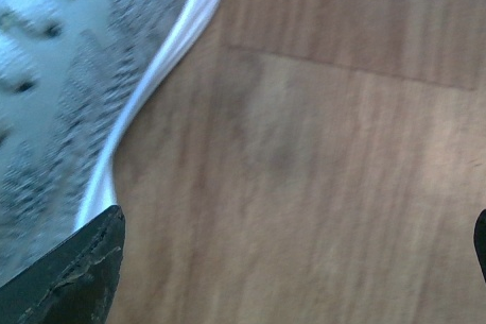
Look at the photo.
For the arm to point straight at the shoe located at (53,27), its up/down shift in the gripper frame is 4.1 cm up.
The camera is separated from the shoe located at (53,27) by 9.7 cm.
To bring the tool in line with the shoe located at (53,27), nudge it left.
